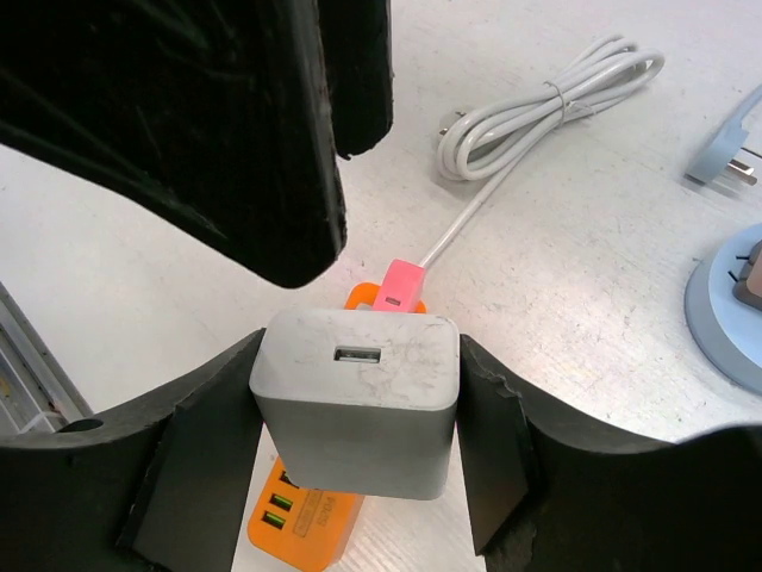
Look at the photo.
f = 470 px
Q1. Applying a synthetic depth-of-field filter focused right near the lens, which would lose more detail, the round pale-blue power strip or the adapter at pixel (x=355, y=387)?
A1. the round pale-blue power strip

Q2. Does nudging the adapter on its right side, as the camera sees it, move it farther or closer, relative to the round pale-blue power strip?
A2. farther

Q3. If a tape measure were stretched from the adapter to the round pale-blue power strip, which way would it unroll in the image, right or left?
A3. right

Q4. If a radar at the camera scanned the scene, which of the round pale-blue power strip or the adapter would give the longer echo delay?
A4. the round pale-blue power strip

